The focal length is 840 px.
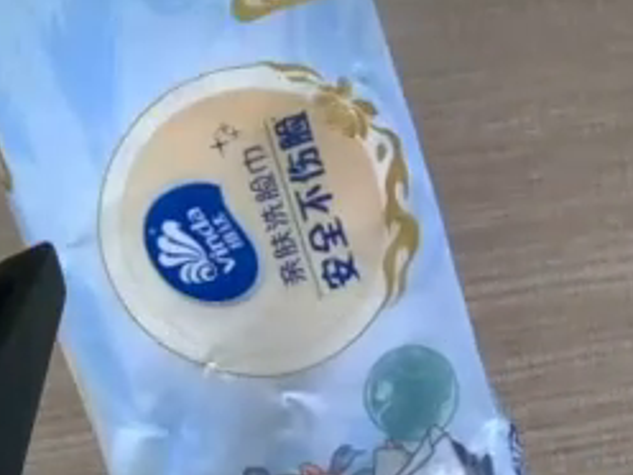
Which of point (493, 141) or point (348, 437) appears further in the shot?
point (493, 141)

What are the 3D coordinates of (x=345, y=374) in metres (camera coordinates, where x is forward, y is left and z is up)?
(0.155, -0.006, -0.026)

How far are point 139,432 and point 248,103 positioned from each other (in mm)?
66

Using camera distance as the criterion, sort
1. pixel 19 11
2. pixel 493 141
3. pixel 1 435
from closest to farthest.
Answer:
pixel 1 435 → pixel 19 11 → pixel 493 141

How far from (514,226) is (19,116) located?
166mm

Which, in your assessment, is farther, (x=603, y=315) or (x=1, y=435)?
(x=603, y=315)

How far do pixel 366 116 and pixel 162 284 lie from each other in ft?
0.162

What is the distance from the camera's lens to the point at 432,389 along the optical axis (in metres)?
0.156

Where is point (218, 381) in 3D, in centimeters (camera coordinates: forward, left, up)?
(15.6, 1.8, -2.7)

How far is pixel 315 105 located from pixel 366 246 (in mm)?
27

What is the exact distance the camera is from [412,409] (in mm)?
155

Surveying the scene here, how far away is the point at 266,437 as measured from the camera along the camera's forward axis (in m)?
0.156

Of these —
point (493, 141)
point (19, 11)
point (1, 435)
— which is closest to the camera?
point (1, 435)

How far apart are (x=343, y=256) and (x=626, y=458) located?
176 millimetres

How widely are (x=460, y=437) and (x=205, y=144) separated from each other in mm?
73

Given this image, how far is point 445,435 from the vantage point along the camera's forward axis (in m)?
0.156

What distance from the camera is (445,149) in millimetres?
267

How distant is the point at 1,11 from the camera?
15.4cm

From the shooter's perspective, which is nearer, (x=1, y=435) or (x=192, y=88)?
(x=1, y=435)

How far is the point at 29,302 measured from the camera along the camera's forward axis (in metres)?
0.108

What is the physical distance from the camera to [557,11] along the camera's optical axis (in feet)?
0.881

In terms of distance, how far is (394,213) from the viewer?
15.6 centimetres

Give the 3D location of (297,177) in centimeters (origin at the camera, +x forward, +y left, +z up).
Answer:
(15.5, 0.3, 1.1)
